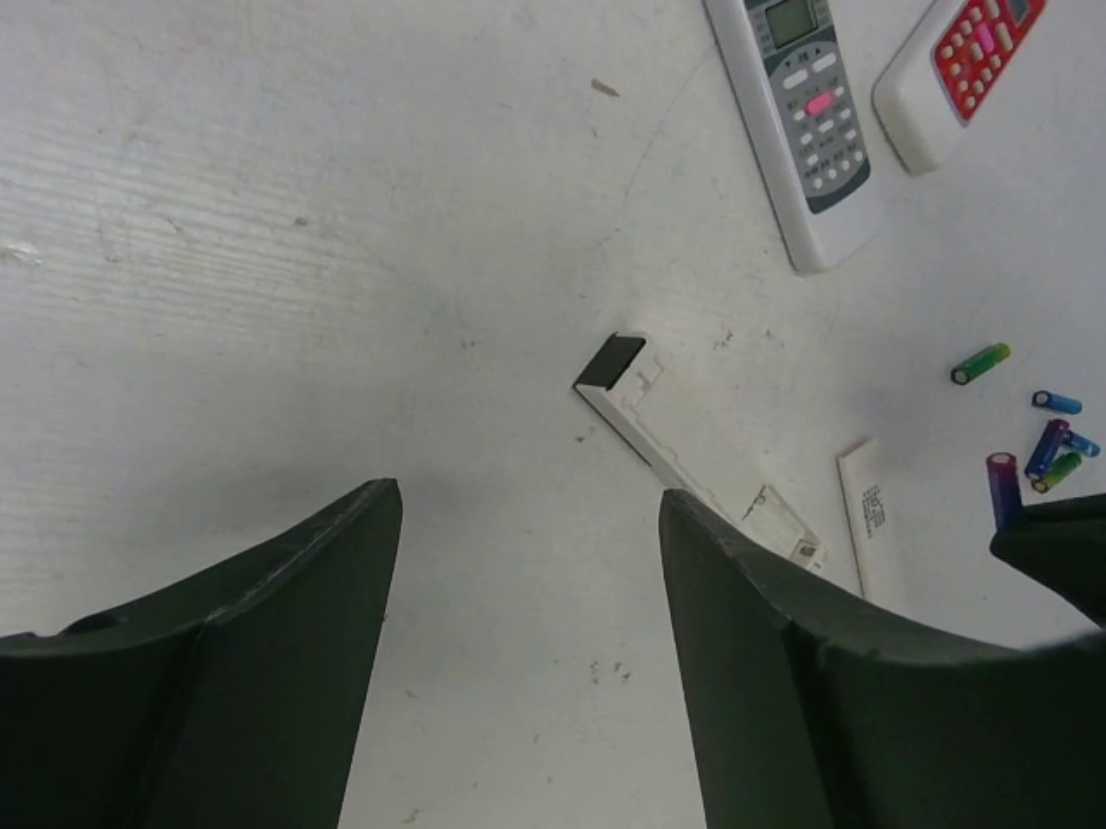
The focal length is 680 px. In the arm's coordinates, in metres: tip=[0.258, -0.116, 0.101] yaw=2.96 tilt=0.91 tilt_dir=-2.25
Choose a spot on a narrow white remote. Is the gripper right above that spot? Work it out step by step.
Narrow white remote: at (781, 52)
Where the gripper would land: (396, 444)
Offset right in the image ≈ 0.152 m
Offset up in the image ≈ 0.149 m
Image right, in the arm's axes = (cos(yaw), sin(yaw)) = (cos(2.96), sin(2.96)) = (-0.984, 0.181)
Image up, in the arm's axes = (-sin(yaw), cos(yaw)) = (-0.181, -0.984)
Move = offset right · image right + offset up · image up = 0.152 · (-0.984, 0.181) + 0.149 · (-0.181, -0.984) = (-0.177, -0.119) m
Goal = tip + move = (0.258, -0.116) + (-0.177, -0.119) = (0.081, -0.235) m
Length of the move = √((-0.177)² + (-0.119)²) = 0.213 m
Lined up (within 0.02 m)? 0.213 ≥ 0.02, so no
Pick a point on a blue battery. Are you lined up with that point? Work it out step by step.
Blue battery: at (1058, 427)
Where the gripper would land: (396, 444)
Offset right in the image ≈ 0.426 m
Offset up in the image ≈ -0.019 m (as if seen from straight overhead; perspective puts the point's pixel above the landing spot)
Image right, in the arm's axes = (cos(yaw), sin(yaw)) = (cos(2.96), sin(2.96)) = (-0.984, 0.181)
Image up, in the arm's axes = (-sin(yaw), cos(yaw)) = (-0.181, -0.984)
Move = offset right · image right + offset up · image up = 0.426 · (-0.984, 0.181) + (-0.019) · (-0.181, -0.984) = (-0.416, 0.096) m
Goal = tip + move = (0.258, -0.116) + (-0.416, 0.096) = (-0.158, -0.020) m
Length of the move = √((-0.416)² + 0.096²) = 0.427 m
Lined up (within 0.02 m)? 0.427 ≥ 0.02, so no
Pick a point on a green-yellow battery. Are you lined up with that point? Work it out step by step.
Green-yellow battery: at (992, 354)
Where the gripper would land: (396, 444)
Offset right in the image ≈ 0.341 m
Offset up in the image ≈ 0.028 m
Image right, in the arm's axes = (cos(yaw), sin(yaw)) = (cos(2.96), sin(2.96)) = (-0.984, 0.181)
Image up, in the arm's axes = (-sin(yaw), cos(yaw)) = (-0.181, -0.984)
Move = offset right · image right + offset up · image up = 0.341 · (-0.984, 0.181) + 0.028 · (-0.181, -0.984) = (-0.341, 0.034) m
Goal = tip + move = (0.258, -0.116) + (-0.341, 0.034) = (-0.083, -0.082) m
Length of the move = √((-0.341)² + 0.034²) = 0.343 m
Lined up (within 0.02 m)? 0.343 ≥ 0.02, so no
